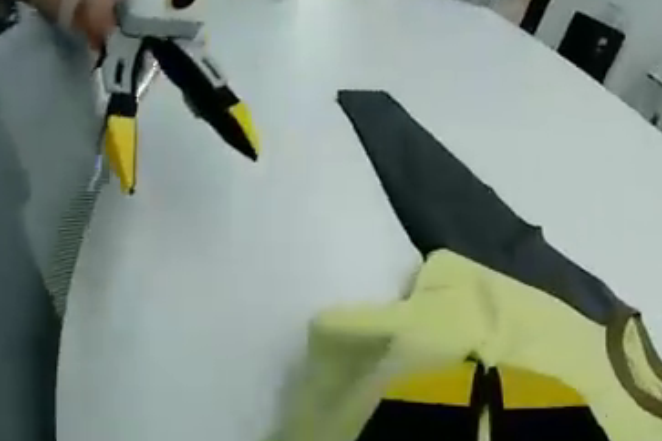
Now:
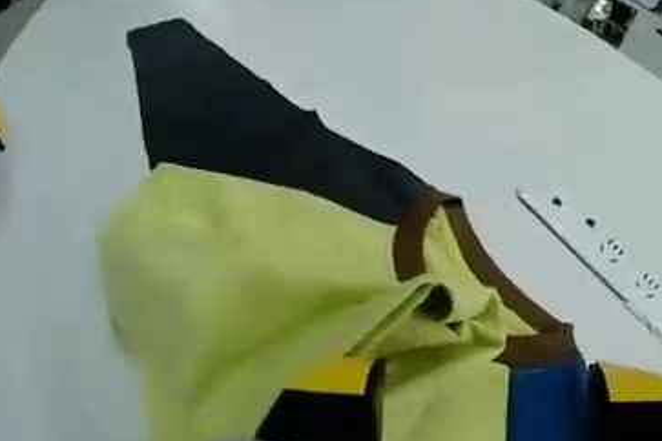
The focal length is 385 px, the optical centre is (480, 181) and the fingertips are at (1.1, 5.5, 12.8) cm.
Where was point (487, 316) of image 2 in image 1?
[659, 392]
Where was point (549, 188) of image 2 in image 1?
out of view
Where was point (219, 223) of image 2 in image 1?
[495, 309]
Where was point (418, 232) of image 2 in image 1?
[620, 334]
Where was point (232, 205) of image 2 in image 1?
[499, 295]
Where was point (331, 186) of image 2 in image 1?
[562, 292]
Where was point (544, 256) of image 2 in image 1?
out of view
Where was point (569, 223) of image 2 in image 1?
out of view
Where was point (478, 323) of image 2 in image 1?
[654, 395]
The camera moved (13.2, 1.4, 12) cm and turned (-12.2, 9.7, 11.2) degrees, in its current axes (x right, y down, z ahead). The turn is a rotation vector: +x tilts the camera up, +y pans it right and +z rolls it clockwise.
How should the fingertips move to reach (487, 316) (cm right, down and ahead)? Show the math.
In image 1: (659, 392)
Lens distortion: too large to triangulate
Depth: about 17.2 cm
Right of the camera: about 0.3 cm
Down from the camera: about 6.3 cm
Offset = (right, down, depth) - fingertips = (0.3, 6.3, 17.2) - (1.1, 5.5, 12.8) = (-0.8, 0.8, 4.4) cm
Between the fingers? no
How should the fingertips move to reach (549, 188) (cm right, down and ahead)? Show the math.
In image 1: out of view, so can't triangulate
Depth: about 34.0 cm
Right of the camera = (x - centre x) * depth / focal length = (549 - 480) * 34.0 / 385 = 6.1 cm
Down from the camera = (y - centre y) * depth / focal length = (188 - 181) * 34.0 / 385 = 0.6 cm
Offset = (right, down, depth) - fingertips = (6.1, 0.6, 34.0) - (1.1, 5.5, 12.8) = (5.0, -4.9, 21.2) cm
Between the fingers? no
